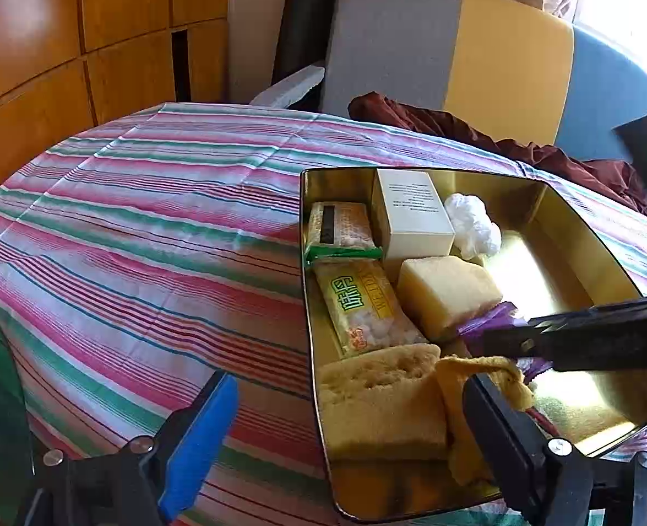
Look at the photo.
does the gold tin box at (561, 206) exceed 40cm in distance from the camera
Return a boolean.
False
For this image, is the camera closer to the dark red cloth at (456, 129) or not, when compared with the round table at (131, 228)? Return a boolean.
False
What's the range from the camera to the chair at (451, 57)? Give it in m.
0.811m.
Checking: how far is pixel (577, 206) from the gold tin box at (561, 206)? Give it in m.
0.160m.
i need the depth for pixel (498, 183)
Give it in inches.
12.5in.
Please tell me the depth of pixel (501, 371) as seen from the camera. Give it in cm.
13.1cm.
